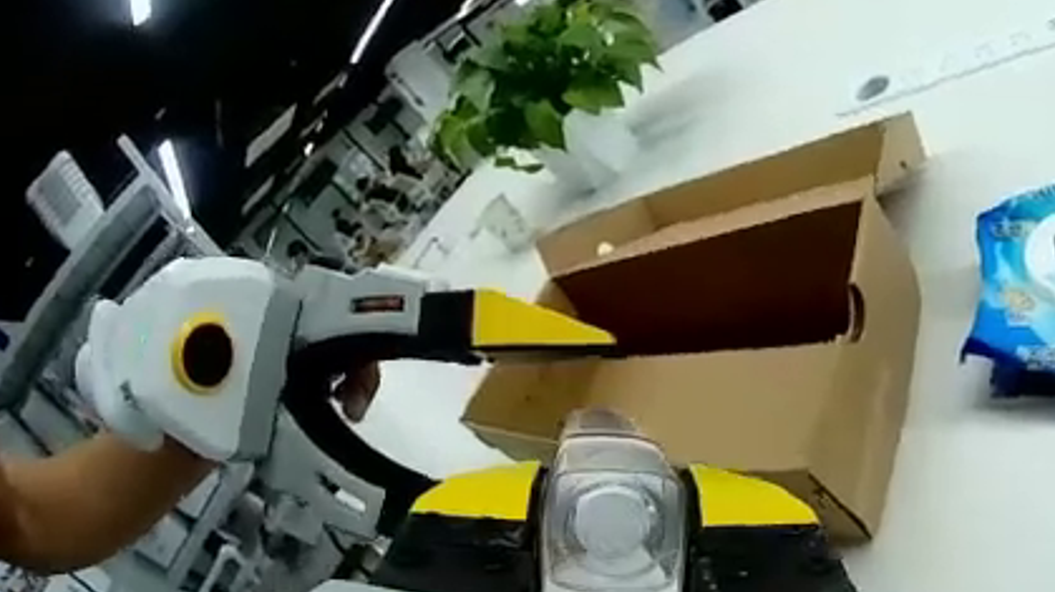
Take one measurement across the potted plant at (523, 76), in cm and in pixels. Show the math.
True span ~ 23.1 cm
Edges: (465, 63), (622, 98)
Apparent span = sqrt((622 - 465)**2 + (98 - 63)**2) = 161 px
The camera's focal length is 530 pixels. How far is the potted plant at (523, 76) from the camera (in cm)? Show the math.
Depth = focal length * true span / apparent span = 530 * 23.1 / 161 = 76.0 cm
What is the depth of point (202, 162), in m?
4.334
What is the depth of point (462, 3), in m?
5.826
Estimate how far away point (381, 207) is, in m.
5.993
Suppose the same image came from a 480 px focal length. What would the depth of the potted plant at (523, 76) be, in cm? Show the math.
Depth = focal length * true span / apparent span = 480 * 23.1 / 161 = 68.9 cm
